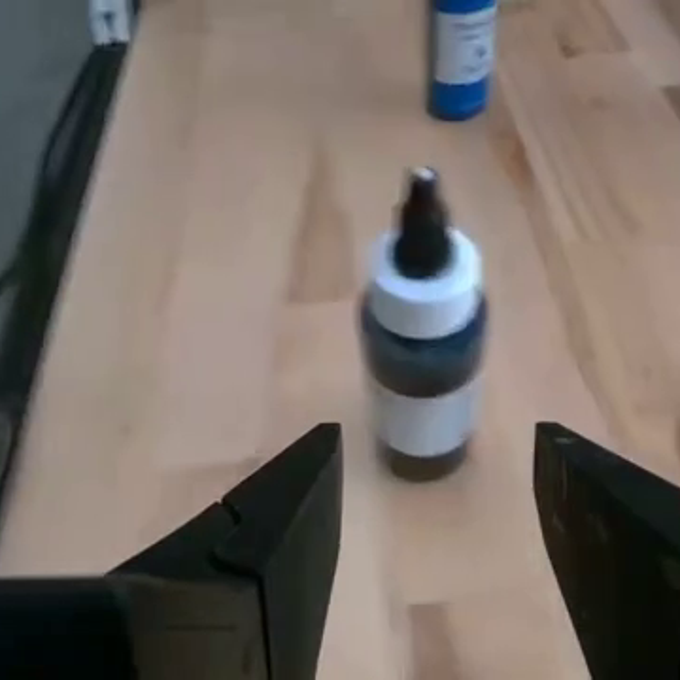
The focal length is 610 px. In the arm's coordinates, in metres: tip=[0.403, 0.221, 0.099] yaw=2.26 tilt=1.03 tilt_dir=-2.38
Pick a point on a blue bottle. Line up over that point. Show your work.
Blue bottle: pixel (461, 29)
Where the gripper would land: (460, 606)
Offset right in the picture ~ 0.020 m
Offset up in the picture ~ 0.248 m
Picture right, in the arm's axes = (cos(yaw), sin(yaw)) = (cos(2.26), sin(2.26)) = (-0.636, 0.772)
Picture up, in the arm's axes = (-sin(yaw), cos(yaw)) = (-0.772, -0.636)
Move = offset right * picture right + offset up * picture up = 0.020 * (-0.636, 0.772) + 0.248 * (-0.772, -0.636) = (-0.204, -0.142) m
New position = tip + move = (0.403, 0.221) + (-0.204, -0.142) = (0.199, 0.079) m
Distance to move = sqrt((-0.204)**2 + (-0.142)**2) = 0.249 m
Lined up to begin with (within 0.02 m)? 0.249 >= 0.02, so no
